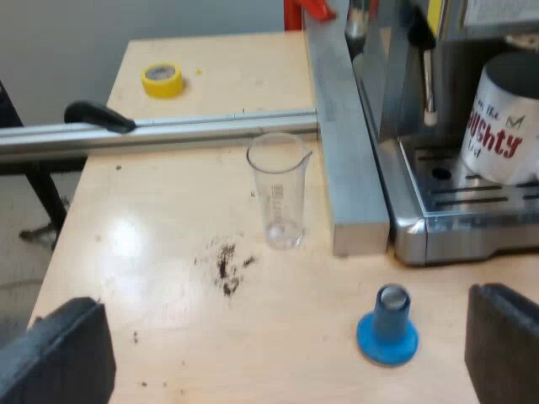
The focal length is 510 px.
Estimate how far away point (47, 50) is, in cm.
104.3
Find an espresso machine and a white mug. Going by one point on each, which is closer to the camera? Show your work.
Espresso machine: at (404, 181), depth: about 49.3 cm
White mug: at (505, 118), depth: about 43.0 cm
Compare the depths: 43.0 < 49.3
Answer: white mug
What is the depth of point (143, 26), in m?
1.01
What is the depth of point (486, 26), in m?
0.33
